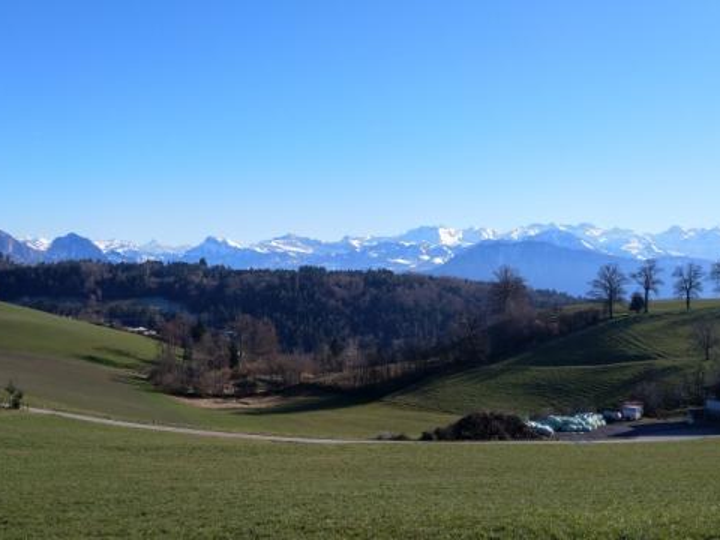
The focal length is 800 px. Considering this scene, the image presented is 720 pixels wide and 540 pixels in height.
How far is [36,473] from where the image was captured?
83.8 feet

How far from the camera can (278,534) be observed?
15.8 meters

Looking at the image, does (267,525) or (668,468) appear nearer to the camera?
(267,525)

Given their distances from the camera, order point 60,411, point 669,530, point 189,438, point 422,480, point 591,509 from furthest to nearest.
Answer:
1. point 60,411
2. point 189,438
3. point 422,480
4. point 591,509
5. point 669,530

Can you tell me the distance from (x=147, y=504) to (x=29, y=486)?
514cm

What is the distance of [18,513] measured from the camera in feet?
60.1

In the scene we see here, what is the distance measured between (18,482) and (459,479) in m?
13.9

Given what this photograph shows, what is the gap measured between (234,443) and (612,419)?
3975 centimetres

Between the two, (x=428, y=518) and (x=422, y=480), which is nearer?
(x=428, y=518)

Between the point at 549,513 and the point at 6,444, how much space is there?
25.5 metres

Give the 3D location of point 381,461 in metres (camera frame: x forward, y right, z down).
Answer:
(32.68, 0.87, 7.80)

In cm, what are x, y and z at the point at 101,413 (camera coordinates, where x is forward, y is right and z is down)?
(5838, -1918, 1063)

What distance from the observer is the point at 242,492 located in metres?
22.2

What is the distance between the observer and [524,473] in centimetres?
2887

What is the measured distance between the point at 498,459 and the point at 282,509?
57.5ft

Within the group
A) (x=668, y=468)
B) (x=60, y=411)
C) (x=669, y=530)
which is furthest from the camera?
(x=60, y=411)

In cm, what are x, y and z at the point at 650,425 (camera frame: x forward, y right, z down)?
(6342, 2252, 1209)

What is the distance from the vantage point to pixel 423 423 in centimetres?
7923

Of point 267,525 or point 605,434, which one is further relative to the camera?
point 605,434

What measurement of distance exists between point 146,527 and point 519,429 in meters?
39.1

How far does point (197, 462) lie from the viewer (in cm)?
3079

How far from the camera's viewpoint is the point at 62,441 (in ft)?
116

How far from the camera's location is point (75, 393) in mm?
72689
